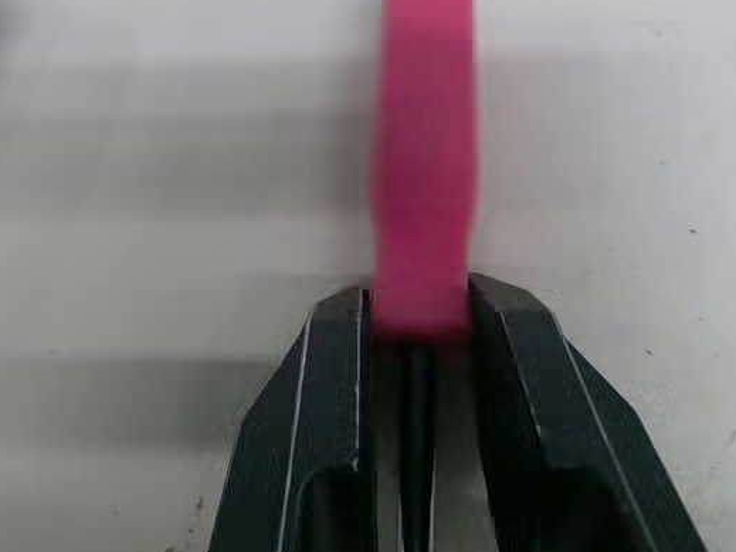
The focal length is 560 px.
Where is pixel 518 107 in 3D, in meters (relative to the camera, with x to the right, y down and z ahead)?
(0.030, -0.034, 0.112)

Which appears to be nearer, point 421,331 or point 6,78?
point 421,331

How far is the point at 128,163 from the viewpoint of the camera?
11.2 cm

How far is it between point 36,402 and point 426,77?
3.54 inches

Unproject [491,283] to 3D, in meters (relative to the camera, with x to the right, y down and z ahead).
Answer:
(0.020, 0.001, 0.091)

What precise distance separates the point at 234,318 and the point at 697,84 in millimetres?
105

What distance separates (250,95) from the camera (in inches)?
4.67

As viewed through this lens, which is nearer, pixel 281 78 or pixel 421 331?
pixel 421 331

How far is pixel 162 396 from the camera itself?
0.09m

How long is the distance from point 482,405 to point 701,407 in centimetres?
3.7

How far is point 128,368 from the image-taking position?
0.10 m

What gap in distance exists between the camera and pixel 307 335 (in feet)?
0.26

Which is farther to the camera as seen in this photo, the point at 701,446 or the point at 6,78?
the point at 6,78

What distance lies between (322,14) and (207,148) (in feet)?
0.14

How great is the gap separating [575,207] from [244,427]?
0.235 ft

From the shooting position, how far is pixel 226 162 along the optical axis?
11.2 cm

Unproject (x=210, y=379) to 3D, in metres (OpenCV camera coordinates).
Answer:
(-0.027, 0.018, 0.095)

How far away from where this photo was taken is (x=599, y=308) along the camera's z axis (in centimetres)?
9.6

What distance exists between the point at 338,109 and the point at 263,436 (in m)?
0.07

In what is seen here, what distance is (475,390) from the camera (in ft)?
0.29

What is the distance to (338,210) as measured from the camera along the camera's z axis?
0.11 m
